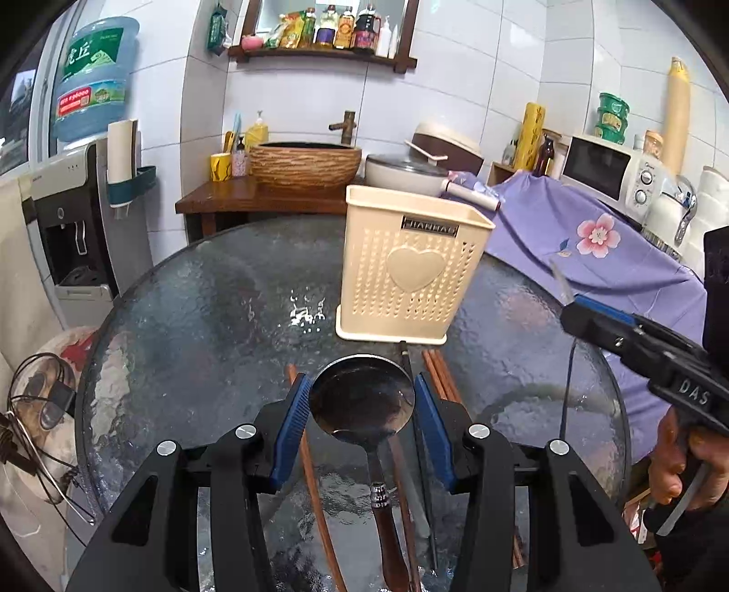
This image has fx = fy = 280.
i need the depth for the wooden-handled spoon at (362, 401) About 11.6 cm
What distance separates the spot at (298, 182) from the wooden-handled spoon at (362, 401)? About 77.9 cm
Of the two, the spot at (340, 140) and the spot at (239, 402), which one is farther back? The spot at (340, 140)
depth of the spot at (298, 182) About 75.3 cm
